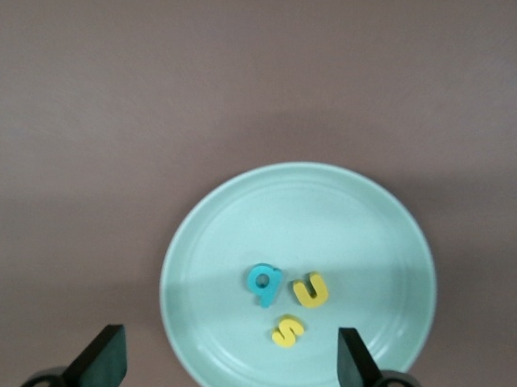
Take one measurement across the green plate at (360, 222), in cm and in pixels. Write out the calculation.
Real size ≈ 19.8 cm
Opposite edges: (179, 361), (412, 217)
Size in pixels = √((412 − 179)² + (361 − 217)²) = 274 px
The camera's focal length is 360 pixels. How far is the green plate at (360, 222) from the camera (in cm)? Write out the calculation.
Depth = focal length × real size ÷ size in pixels = 360 × 19.8 ÷ 274 = 26.0 cm
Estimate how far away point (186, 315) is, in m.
0.275
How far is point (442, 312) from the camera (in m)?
0.286
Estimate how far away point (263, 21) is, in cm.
25.6
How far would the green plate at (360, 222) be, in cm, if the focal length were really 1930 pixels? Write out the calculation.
Depth = focal length × real size ÷ size in pixels = 1930 × 19.8 ÷ 274 = 139.5 cm
